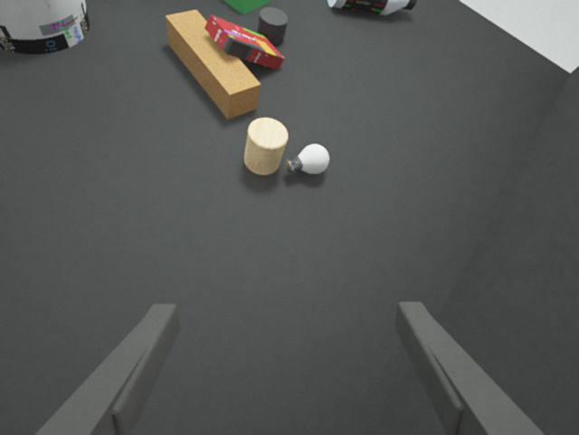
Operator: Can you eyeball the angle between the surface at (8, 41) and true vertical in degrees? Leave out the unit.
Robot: 4
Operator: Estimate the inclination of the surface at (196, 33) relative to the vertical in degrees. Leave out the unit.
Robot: 90
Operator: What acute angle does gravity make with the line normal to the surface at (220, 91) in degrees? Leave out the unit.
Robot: 89
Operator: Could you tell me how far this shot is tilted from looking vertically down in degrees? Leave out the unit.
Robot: 31
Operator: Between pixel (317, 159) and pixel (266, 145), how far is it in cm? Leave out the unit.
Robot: 6
